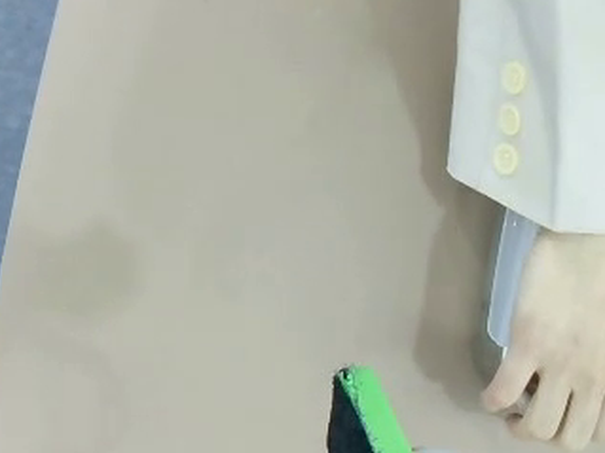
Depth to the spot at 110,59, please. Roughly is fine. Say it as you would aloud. three hundred thirty-eight millimetres
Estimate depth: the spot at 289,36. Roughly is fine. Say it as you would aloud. three hundred sixty-two millimetres
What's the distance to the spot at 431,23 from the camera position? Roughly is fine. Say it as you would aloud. three hundred eighty-three millimetres
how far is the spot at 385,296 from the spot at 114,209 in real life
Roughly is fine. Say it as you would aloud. one hundred fifty-seven millimetres
